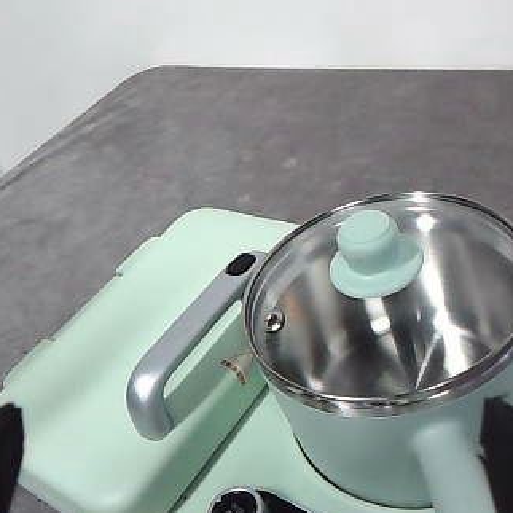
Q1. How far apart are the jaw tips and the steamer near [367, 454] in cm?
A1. 25.3

